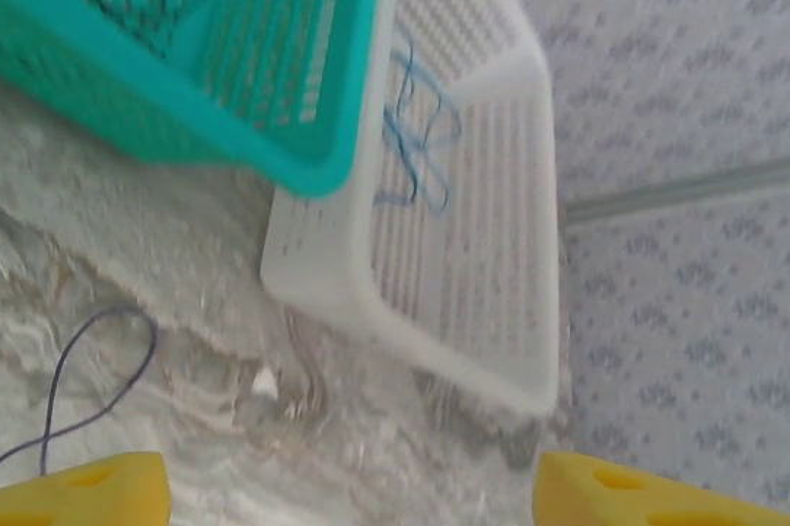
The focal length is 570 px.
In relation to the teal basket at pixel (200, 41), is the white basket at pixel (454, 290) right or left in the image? Right
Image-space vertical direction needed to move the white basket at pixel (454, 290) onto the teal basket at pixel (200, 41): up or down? Up
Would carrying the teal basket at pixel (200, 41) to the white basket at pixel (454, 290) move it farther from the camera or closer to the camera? Farther
